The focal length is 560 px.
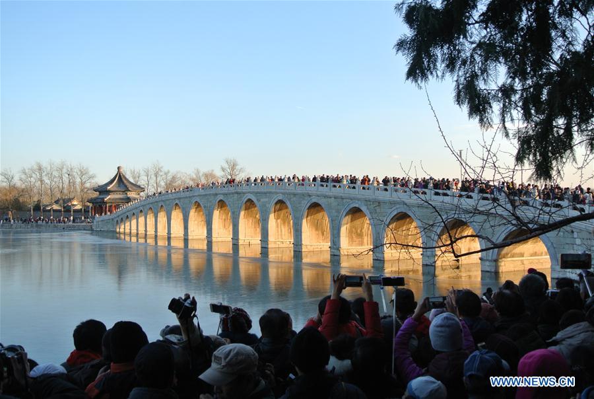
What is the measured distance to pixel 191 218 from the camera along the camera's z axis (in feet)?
162

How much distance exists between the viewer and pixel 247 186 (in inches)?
1511

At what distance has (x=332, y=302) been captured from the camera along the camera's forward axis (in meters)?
4.45

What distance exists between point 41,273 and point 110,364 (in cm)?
2235

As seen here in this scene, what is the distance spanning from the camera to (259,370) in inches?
152

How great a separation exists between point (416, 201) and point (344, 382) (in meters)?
19.8

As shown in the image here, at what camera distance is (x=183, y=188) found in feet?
168

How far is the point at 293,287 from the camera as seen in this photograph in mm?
19562

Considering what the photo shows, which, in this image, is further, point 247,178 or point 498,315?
point 247,178

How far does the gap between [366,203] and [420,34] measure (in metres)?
20.1

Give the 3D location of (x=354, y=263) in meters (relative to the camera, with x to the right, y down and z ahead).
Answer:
(2.68, 2.99, 26.34)

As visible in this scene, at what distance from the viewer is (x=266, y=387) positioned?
3.46 meters

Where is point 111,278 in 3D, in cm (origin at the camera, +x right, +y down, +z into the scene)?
(-738, 314, 2234)

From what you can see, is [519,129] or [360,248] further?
[360,248]

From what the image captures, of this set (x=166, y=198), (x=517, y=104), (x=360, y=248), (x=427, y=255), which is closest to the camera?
(x=517, y=104)

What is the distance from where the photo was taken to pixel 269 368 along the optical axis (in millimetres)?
3916

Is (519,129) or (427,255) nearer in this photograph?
(519,129)

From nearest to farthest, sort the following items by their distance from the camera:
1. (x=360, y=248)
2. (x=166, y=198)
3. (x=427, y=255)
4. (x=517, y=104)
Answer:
(x=517, y=104)
(x=427, y=255)
(x=360, y=248)
(x=166, y=198)

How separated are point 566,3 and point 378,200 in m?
19.6

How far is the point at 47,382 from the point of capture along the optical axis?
3.40m

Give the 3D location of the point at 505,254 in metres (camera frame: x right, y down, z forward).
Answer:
(7.81, 2.07, 21.03)

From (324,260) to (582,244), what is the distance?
531 inches

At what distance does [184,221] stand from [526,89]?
45.2 meters
